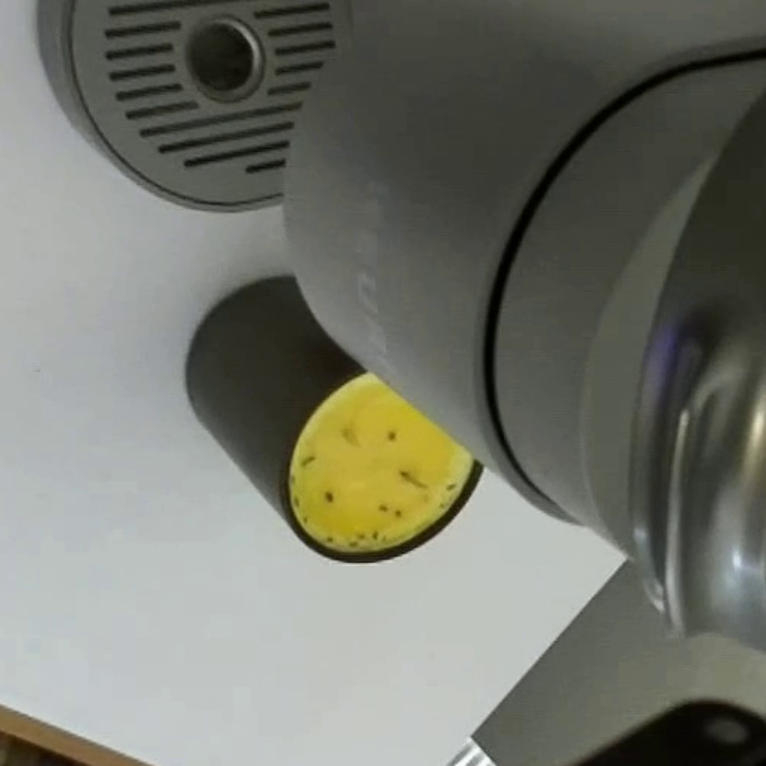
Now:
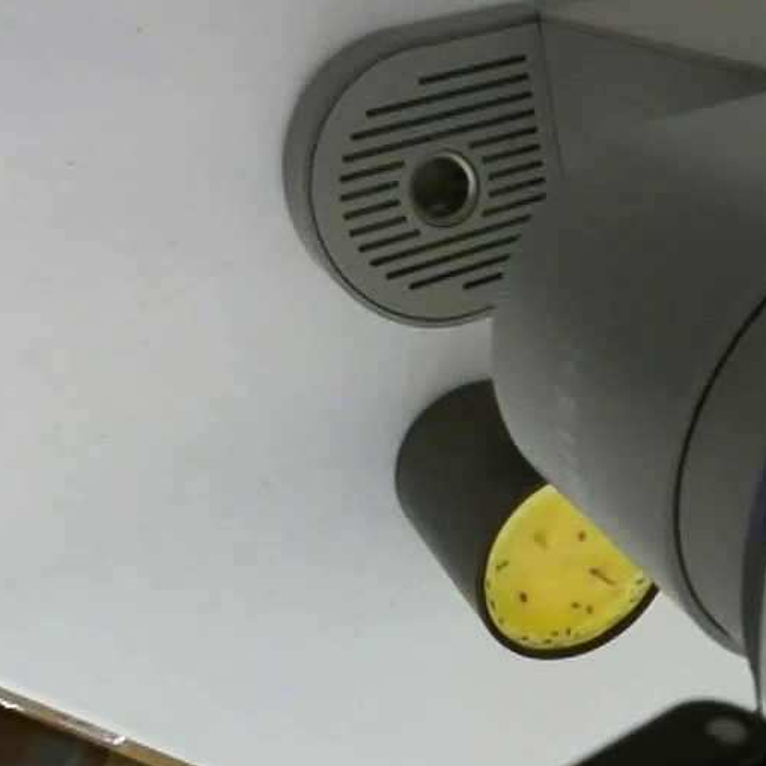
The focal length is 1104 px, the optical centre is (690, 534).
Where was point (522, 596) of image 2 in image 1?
[328, 496]
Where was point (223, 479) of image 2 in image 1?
out of view
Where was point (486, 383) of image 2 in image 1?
[286, 278]
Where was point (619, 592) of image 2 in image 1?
[429, 496]
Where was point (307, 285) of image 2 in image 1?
[82, 154]
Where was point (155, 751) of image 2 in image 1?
out of view
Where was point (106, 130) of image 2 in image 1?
out of view
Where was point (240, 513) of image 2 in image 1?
[1, 405]
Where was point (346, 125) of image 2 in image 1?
out of view
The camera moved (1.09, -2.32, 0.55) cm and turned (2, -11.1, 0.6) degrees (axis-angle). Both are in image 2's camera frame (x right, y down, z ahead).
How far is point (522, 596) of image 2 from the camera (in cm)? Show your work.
In image 1: (328, 496)
Lens distortion: small
With the camera's turn undone = (328, 496) rotated by (-2, 11.1, -0.6) degrees = (553, 538)
Parallax in y = 538 - 596 = -58 px
Pixels from centre = 538 - 534 = 4 px
Depth = (focal length * move down - pixels from centre * move ahead) / parallax = (1104 * (-2.32) - 4 * 0.55) / (-58) = (-2561.28 - 2.2) / (-58) = -2563.48 / (-58) = 44.2 cm
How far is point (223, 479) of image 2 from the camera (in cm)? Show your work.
In image 1: out of view, so can't triangulate
Depth by eye ~ 45.5 cm
